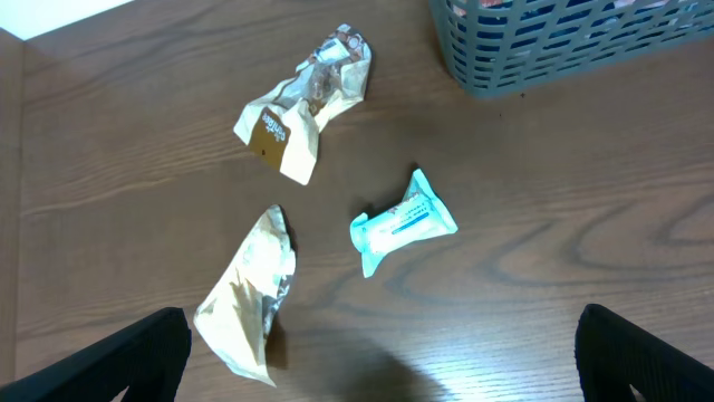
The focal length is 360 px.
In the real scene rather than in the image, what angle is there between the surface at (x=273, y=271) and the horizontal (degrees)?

46

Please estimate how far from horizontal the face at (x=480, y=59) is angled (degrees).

81

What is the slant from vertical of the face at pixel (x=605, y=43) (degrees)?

8

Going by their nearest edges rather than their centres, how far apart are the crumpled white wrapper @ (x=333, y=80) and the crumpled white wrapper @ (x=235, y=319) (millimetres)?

41

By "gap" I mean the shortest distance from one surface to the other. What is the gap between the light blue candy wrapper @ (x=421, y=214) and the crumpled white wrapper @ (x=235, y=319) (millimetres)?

83

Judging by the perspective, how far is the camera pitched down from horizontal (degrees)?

74

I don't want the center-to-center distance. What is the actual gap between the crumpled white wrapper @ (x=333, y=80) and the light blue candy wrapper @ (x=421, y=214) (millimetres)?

96

